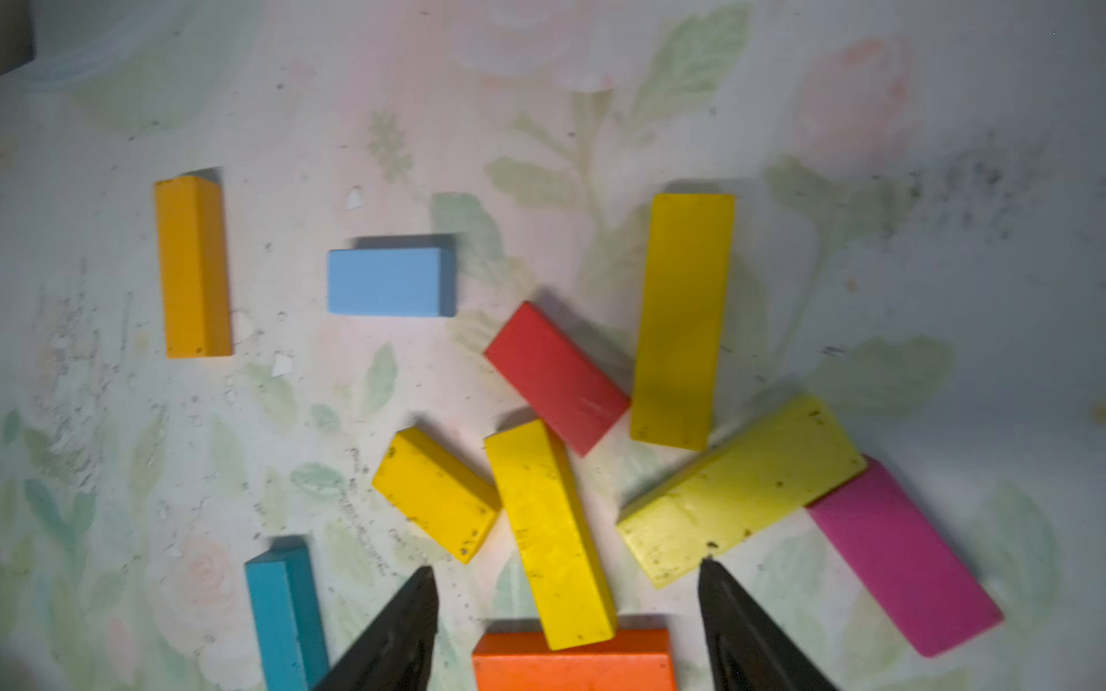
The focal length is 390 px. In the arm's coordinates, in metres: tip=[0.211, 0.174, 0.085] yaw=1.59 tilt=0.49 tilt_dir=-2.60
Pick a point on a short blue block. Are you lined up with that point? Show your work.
Short blue block: pixel (278, 574)
Spot straight below the gripper: (603, 469)
Gap right in the picture ≈ -0.170 m
Gap up in the picture ≈ -0.064 m
Picture right, in the arm's axes = (cos(yaw), sin(yaw)) = (cos(1.59), sin(1.59)) = (-0.019, 1.000)
Picture up, in the arm's axes = (-sin(yaw), cos(yaw)) = (-1.000, -0.019)
Move = gap right × picture right + gap up × picture up = -0.170 × (-0.019, 1.000) + (-0.064) × (-1.000, -0.019) = (0.067, -0.169) m
New position = tip + move = (0.211, 0.174) + (0.067, -0.169) = (0.278, 0.005) m
Distance to move = √(0.067² + (-0.169)²) = 0.182 m
Lined up (within 0.02 m)? 0.182 ≥ 0.02, so no
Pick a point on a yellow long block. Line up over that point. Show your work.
Yellow long block: pixel (792, 456)
Spot straight below the gripper: (603, 469)
Gap right in the picture ≈ 0.070 m
Gap up in the picture ≈ 0.016 m
Picture right, in the arm's axes = (cos(yaw), sin(yaw)) = (cos(1.59), sin(1.59)) = (-0.019, 1.000)
Picture up, in the arm's axes = (-sin(yaw), cos(yaw)) = (-1.000, -0.019)
Move = gap right × picture right + gap up × picture up = 0.070 × (-0.019, 1.000) + 0.016 × (-1.000, -0.019) = (-0.017, 0.070) m
New position = tip + move = (0.211, 0.174) + (-0.017, 0.070) = (0.194, 0.244) m
Distance to move = √((-0.017)² + 0.070²) = 0.072 m
Already lined up (within 0.02 m)? 0.072 ≥ 0.02, so no
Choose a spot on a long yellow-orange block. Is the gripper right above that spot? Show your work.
Long yellow-orange block: pixel (186, 197)
Spot straight below the gripper: (603, 469)
Gap right in the picture ≈ -0.224 m
Gap up in the picture ≈ 0.123 m
Picture right, in the arm's axes = (cos(yaw), sin(yaw)) = (cos(1.59), sin(1.59)) = (-0.019, 1.000)
Picture up, in the arm's axes = (-sin(yaw), cos(yaw)) = (-1.000, -0.019)
Move = gap right × picture right + gap up × picture up = -0.224 × (-0.019, 1.000) + 0.123 × (-1.000, -0.019) = (-0.119, -0.226) m
New position = tip + move = (0.211, 0.174) + (-0.119, -0.226) = (0.092, -0.052) m
Distance to move = √((-0.119)² + (-0.226)²) = 0.255 m
Lined up (within 0.02 m)? 0.255 ≥ 0.02, so no
